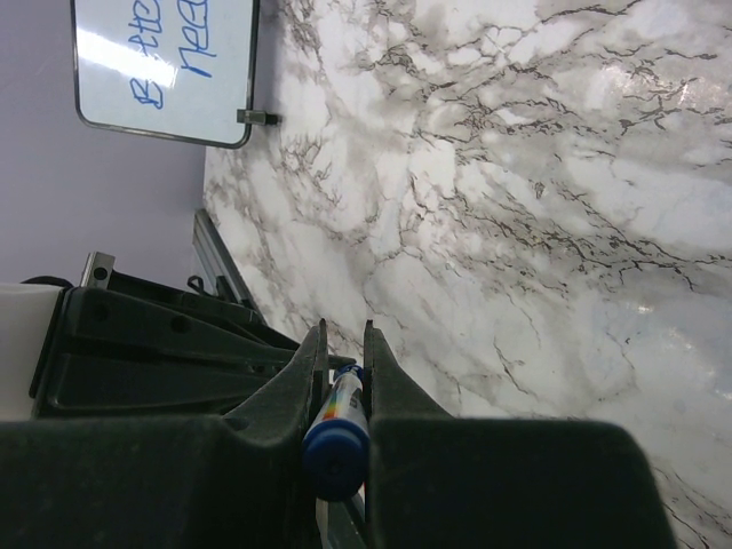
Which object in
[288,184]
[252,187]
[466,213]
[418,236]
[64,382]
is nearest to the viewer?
[64,382]

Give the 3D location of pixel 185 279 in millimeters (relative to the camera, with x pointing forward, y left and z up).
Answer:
(860, 352, -5)

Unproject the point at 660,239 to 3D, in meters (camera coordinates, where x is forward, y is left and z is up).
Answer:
(0.157, -0.103, 0.013)

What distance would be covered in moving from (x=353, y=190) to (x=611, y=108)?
0.194m

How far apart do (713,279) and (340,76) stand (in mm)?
281

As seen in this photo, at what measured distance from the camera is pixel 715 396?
0.146 m

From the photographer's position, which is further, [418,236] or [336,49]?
[336,49]

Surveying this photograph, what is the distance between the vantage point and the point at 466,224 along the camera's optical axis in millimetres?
238

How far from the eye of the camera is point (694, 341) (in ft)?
0.492

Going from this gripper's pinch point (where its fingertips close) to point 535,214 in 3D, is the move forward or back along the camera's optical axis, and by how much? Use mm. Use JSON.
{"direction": "forward", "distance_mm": 51}

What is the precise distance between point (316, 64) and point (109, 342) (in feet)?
0.922

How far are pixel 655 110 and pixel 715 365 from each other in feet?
0.292

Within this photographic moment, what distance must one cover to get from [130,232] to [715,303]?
811 mm

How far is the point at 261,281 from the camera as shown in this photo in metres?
0.524

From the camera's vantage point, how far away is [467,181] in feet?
0.771

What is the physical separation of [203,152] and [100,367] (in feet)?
2.075

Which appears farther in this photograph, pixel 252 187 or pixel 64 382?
pixel 252 187

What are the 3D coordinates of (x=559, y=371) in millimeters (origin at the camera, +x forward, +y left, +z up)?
(195, -83, -41)

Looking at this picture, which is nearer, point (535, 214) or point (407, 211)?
point (535, 214)

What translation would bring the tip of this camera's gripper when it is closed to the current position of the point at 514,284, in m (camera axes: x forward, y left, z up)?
(0.065, -0.075, 0.016)

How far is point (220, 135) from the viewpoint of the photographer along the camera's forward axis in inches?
17.76

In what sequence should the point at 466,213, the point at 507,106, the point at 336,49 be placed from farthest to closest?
the point at 336,49 → the point at 466,213 → the point at 507,106

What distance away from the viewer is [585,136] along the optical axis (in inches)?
7.01

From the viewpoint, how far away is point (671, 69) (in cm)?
15.1

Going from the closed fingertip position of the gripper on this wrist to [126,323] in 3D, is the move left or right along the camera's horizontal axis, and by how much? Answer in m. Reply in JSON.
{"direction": "left", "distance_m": 0.099}

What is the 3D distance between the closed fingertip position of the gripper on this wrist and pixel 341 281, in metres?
0.210

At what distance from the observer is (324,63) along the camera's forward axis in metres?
0.359
